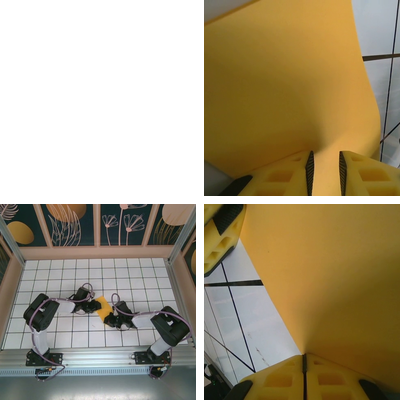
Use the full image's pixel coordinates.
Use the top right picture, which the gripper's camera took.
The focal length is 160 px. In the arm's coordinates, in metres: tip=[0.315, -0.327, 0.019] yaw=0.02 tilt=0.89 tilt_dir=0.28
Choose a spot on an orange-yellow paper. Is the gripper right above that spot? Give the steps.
Orange-yellow paper: at (276, 81)
Where the gripper would land: (315, 152)
Error right in the picture ≈ -0.023 m
Error up in the picture ≈ 0.045 m
Picture right, in the arm's axes = (cos(yaw), sin(yaw)) = (cos(0.02), sin(0.02)) = (1.000, 0.020)
Picture up, in the arm's axes = (-sin(yaw), cos(yaw)) = (-0.020, 1.000)
Move = error right * picture right + error up * picture up = -0.023 * (1.000, 0.020) + 0.045 * (-0.020, 1.000) = (-0.024, 0.045) m
New position = tip + move = (0.315, -0.327) + (-0.024, 0.045) = (0.291, -0.282) m
Distance to move = sqrt((-0.024)^2 + 0.045^2) = 0.051 m
Lined up (within 0.02 m)? 0.051 >= 0.02, so no
